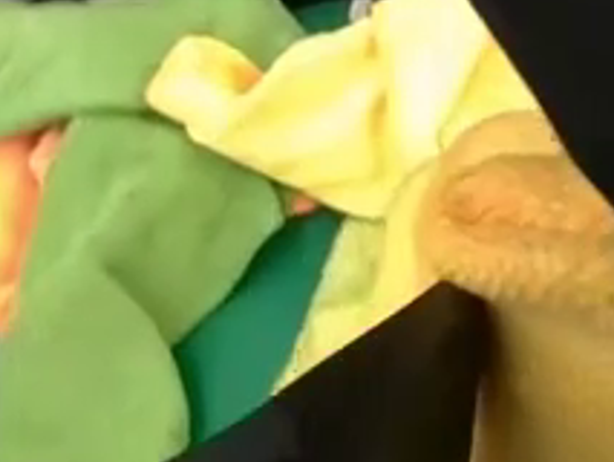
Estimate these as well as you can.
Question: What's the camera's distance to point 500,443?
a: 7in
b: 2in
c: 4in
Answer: c

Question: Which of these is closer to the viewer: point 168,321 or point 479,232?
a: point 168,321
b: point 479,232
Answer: b

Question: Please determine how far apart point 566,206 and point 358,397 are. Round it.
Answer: 1in

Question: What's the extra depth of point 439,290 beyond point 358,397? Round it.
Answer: 1in

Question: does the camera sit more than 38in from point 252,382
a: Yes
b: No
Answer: b

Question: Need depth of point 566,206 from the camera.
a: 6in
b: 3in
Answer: b

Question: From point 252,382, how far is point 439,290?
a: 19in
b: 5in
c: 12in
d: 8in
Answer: c

